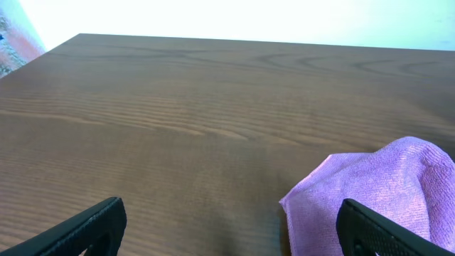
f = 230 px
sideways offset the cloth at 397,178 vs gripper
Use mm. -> 140 mm right
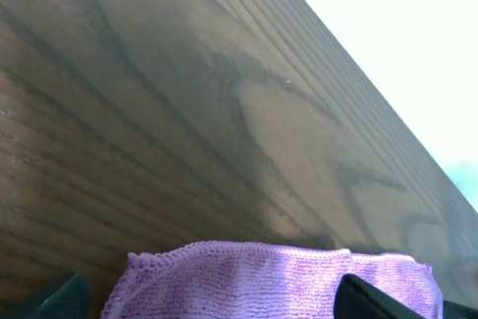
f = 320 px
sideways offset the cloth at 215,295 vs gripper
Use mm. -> 4 mm right
